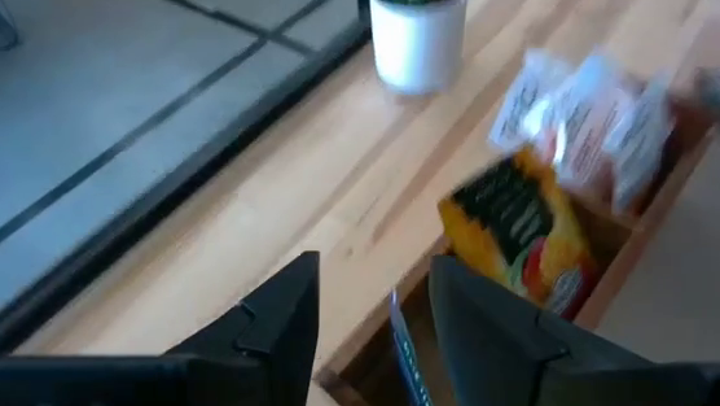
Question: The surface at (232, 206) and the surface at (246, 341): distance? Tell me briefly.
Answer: Best guess: 25.7cm.

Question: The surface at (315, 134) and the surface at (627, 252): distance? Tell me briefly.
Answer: Best guess: 23.1cm.

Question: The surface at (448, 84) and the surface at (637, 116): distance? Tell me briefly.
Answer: Best guess: 17.2cm.

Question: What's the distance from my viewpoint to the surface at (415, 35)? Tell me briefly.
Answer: Roughly 31.9cm from the viewpoint.

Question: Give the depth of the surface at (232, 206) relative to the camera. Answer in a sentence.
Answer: It's 30.6cm away.

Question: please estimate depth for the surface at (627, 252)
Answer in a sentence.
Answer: It's roughly 19.8cm from the lens.

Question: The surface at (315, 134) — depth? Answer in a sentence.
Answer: The surface at (315, 134) sits about 34.3cm away.

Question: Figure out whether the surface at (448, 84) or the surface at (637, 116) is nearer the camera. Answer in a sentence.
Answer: The surface at (637, 116) is nearer.

